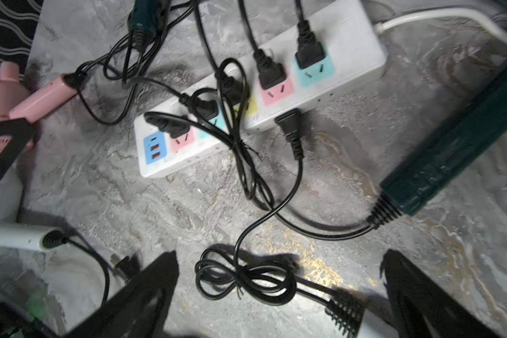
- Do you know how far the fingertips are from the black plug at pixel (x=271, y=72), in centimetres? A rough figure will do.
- 16 cm.
